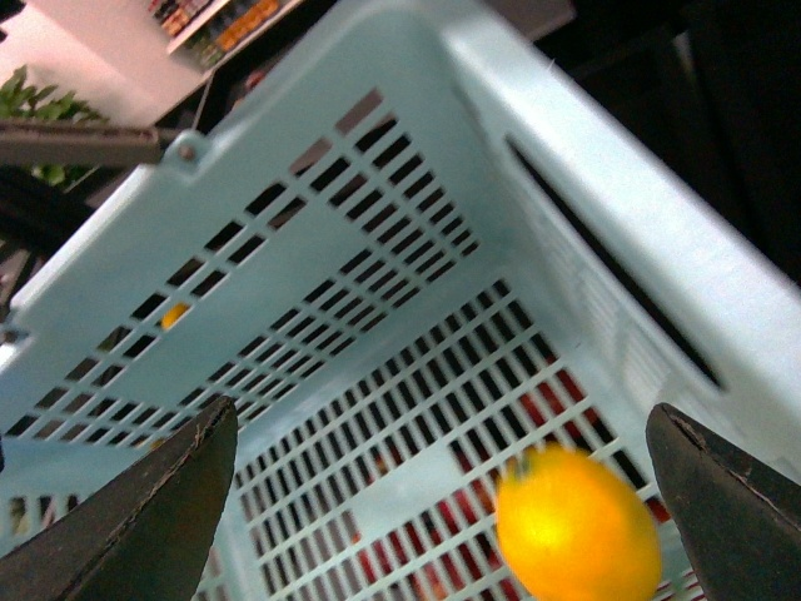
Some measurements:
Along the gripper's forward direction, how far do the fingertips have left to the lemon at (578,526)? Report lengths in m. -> Approx. 0.071 meters.
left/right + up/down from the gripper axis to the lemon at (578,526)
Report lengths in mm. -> Move the gripper 74 millimeters to the right and 131 millimeters down.
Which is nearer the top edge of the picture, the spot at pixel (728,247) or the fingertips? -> The spot at pixel (728,247) is closer to the top edge than the fingertips.
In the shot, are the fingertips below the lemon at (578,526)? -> No.
